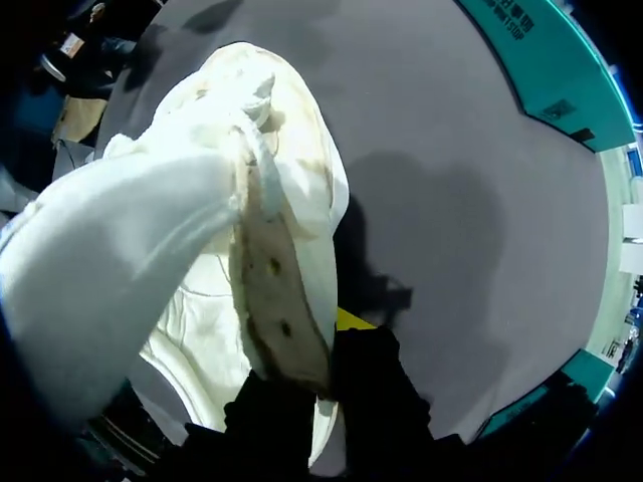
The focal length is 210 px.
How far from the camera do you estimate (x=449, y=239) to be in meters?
0.144

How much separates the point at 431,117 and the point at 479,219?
0.303 ft

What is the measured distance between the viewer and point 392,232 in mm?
147

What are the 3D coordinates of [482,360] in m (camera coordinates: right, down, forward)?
(0.161, 0.134, 0.142)

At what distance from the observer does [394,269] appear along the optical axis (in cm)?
14.8

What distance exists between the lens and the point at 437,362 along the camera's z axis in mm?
146

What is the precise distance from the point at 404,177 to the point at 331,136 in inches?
2.44

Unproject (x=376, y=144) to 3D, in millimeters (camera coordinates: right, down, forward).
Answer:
(37, -64, 146)

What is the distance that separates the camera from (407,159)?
0.145 m

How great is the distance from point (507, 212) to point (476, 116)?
0.092 metres

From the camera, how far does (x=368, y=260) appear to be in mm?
149

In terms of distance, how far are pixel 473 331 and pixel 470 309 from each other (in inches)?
1.02

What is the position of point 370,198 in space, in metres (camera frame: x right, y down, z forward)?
(0.031, -0.023, 0.148)

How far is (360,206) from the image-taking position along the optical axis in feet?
0.487

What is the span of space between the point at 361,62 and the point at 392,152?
0.093 meters

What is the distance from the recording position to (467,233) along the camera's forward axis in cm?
14.3

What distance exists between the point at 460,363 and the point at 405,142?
206 millimetres

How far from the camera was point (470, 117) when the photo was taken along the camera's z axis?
0.139 metres
